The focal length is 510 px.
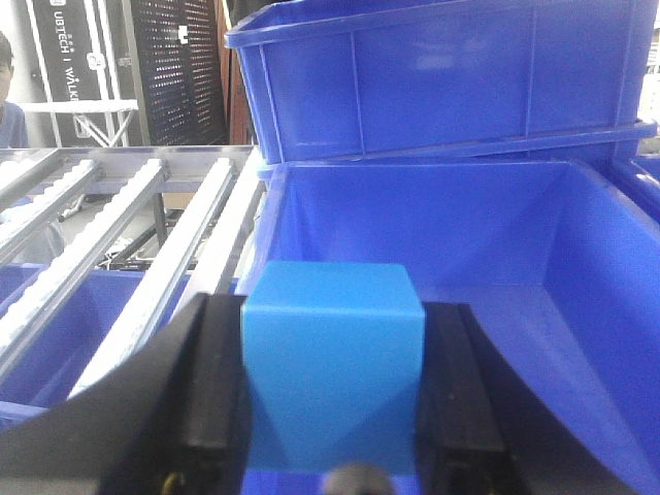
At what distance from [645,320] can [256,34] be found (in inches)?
17.85

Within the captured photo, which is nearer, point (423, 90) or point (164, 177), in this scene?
point (423, 90)

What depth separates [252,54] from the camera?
556mm

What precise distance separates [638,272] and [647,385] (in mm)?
93

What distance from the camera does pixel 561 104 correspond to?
56.7 cm

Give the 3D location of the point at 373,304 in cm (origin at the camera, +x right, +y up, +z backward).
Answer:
(1.1, -1.5, -9.8)

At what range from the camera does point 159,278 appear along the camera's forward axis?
2.287 feet

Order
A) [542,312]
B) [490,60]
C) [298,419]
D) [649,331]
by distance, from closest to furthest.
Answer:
1. [298,419]
2. [649,331]
3. [490,60]
4. [542,312]

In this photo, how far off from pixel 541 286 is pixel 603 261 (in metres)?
0.143

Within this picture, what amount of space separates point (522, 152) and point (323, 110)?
0.234 m

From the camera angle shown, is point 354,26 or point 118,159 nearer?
point 354,26

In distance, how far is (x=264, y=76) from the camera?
22.41 inches

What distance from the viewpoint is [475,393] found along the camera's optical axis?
0.275ft

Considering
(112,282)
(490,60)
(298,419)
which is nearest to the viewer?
(298,419)

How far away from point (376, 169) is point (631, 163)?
0.278 meters

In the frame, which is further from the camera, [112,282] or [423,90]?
[112,282]

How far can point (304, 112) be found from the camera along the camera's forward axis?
1.928ft

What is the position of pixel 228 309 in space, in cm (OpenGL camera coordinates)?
(-1.9, -1.8, -11.0)

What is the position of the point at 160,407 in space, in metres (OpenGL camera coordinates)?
(-0.023, -0.027, -0.076)

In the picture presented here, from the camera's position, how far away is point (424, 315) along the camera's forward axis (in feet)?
0.317

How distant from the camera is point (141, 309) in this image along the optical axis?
2.090 feet

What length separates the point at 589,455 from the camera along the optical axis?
0.070 metres

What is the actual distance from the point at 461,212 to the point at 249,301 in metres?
0.533
